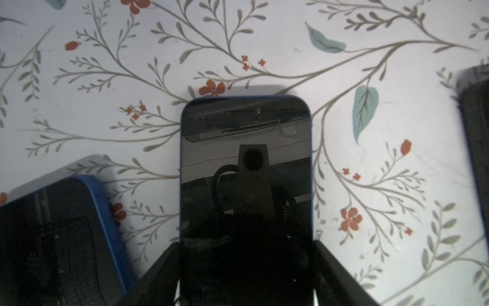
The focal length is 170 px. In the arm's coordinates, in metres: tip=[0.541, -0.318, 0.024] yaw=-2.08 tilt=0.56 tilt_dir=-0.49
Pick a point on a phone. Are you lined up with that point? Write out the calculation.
Phone: pixel (247, 213)
Spot straight below the gripper: (244, 250)
Error right in the picture ≈ 0.001 m
Error up in the picture ≈ 0.020 m
Picture right, in the arm's axes = (cos(yaw), sin(yaw)) = (cos(-2.08), sin(-2.08)) = (-0.487, -0.873)
Picture up, in the arm's axes = (-sin(yaw), cos(yaw)) = (0.873, -0.487)
Move = error right × picture right + error up × picture up = 0.001 × (-0.487, -0.873) + 0.020 × (0.873, -0.487) = (0.017, -0.011) m
Goal = tip + move = (0.541, -0.318) + (0.017, -0.011) = (0.558, -0.329) m
Length of the move = √(0.017² + (-0.011)²) = 0.02025 m
Lined up (within 0.02 m)? 0.02025 ≥ 0.02, so no
